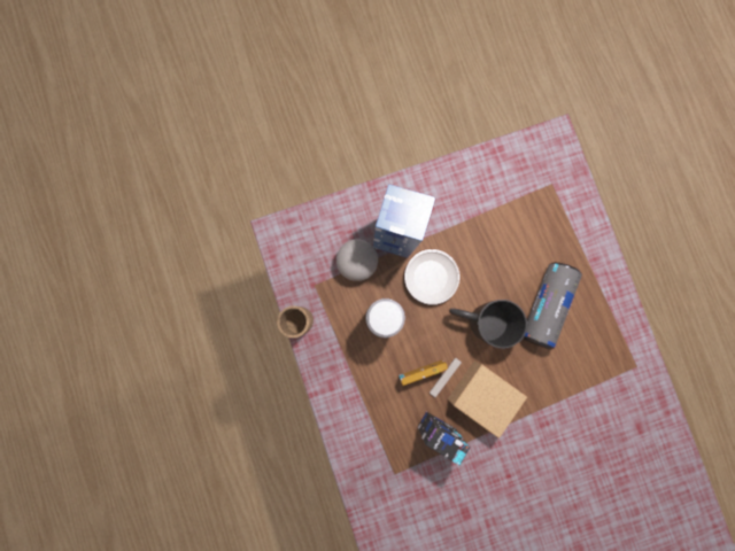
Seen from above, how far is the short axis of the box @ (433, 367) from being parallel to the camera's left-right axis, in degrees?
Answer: 67
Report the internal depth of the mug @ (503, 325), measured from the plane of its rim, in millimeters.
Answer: 81
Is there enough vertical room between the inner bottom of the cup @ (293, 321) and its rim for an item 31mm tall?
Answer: yes
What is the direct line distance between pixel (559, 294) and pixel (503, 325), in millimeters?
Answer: 103
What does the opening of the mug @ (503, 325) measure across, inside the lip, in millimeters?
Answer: 69
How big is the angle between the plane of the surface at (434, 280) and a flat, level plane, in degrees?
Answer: 0
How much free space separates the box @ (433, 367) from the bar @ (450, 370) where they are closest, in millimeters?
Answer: 7
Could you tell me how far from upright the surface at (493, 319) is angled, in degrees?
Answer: 90
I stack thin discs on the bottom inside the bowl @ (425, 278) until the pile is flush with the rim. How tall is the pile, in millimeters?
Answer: 20
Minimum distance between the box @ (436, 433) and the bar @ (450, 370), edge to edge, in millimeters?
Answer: 27
